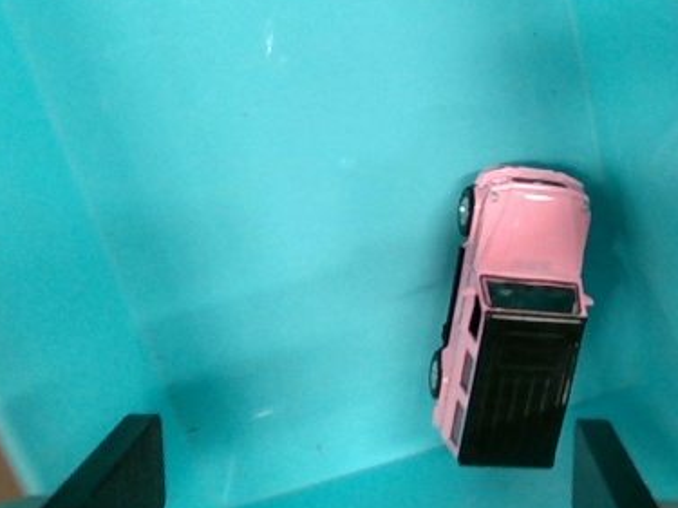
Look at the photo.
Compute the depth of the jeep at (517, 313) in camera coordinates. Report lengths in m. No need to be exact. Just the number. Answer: 0.30
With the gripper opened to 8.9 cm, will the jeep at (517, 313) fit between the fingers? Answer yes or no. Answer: yes
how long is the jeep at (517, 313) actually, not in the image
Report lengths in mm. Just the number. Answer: 135
